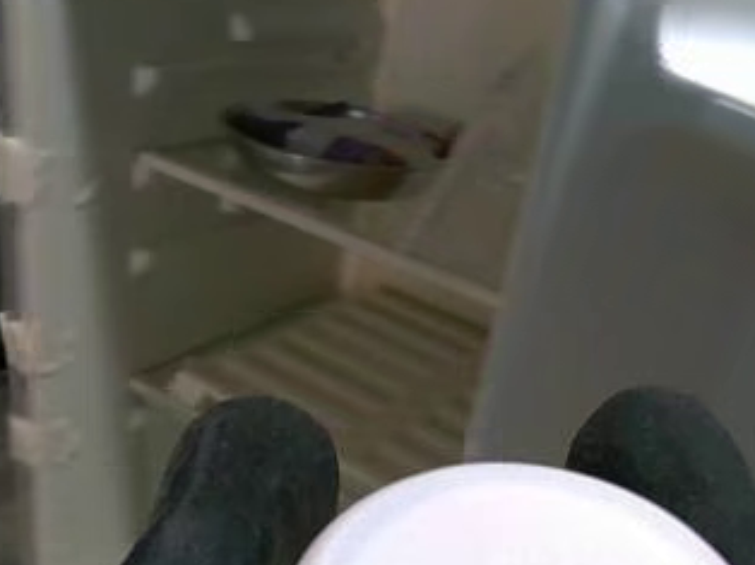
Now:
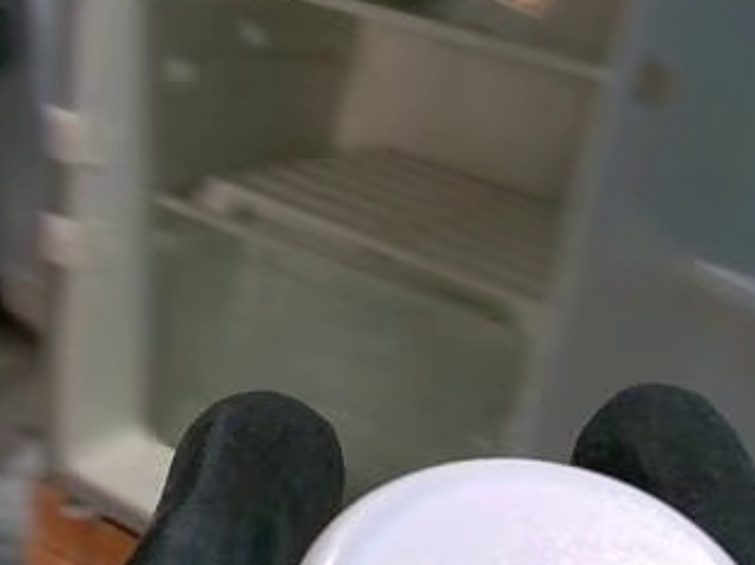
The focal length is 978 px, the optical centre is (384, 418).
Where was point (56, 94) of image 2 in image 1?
[7, 306]
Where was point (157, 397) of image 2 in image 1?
out of view
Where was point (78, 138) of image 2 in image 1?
[28, 347]
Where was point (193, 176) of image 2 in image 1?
[162, 359]
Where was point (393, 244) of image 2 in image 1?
[355, 456]
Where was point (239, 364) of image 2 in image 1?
hidden
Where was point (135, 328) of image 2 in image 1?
[114, 503]
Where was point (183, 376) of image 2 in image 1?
hidden
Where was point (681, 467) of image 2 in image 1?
on the gripper
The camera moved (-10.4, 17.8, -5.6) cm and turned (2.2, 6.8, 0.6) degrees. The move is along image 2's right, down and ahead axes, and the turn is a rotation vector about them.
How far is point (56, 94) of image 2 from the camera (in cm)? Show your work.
Same point in image 1: (7, 306)
Lens distortion: small
Corrected for the turn = (7, 306) rotated by (-2.2, -6.8, -0.6) degrees = (-133, 344)
Parallax in y = 344 − 94 = 250 px
Pixels from centre = 344 − 418 = -74 px
Depth = (focal length × move down − pixels from centre × move ahead) / parallax = (978 × 17.8 − (-74) × (-5.6)) / 250 = (17408.4 − 414.4) / 250 = 16994 / 250 = 68.0 cm
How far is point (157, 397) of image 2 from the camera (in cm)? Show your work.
Same point in image 1: out of view, so can't triangulate
Depth by eye ≈ 86.1 cm
